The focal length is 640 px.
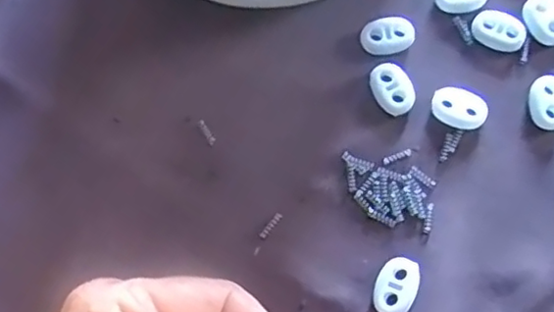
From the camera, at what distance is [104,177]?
26.4cm

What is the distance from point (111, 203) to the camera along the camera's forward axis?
0.26 meters

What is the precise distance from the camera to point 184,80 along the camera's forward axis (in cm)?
27.0

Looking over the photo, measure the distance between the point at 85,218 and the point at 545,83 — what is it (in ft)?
0.64

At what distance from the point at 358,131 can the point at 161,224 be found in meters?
0.09

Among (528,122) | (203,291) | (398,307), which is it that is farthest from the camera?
(528,122)

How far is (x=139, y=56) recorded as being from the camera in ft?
0.90

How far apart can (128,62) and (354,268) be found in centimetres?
12.7

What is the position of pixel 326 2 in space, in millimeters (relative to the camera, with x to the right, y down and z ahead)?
(21, -66, 276)

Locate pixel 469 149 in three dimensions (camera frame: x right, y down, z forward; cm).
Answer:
(7.8, -0.3, 26.0)

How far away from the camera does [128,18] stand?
0.910ft

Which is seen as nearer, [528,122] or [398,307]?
[398,307]

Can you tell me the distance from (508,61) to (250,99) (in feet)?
0.36

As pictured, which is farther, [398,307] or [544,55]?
[544,55]

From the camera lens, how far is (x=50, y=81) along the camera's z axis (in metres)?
0.28

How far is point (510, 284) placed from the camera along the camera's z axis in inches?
9.55

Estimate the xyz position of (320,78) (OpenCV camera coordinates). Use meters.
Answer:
(0.018, -0.032, 0.270)

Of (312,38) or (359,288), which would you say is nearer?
(359,288)

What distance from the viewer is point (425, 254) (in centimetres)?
24.6

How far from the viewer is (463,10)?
10.80 inches

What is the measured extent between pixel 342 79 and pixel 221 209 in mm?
74

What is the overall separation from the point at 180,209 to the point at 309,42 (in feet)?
0.29

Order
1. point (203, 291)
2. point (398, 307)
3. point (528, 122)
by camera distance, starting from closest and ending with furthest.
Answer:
point (203, 291) < point (398, 307) < point (528, 122)
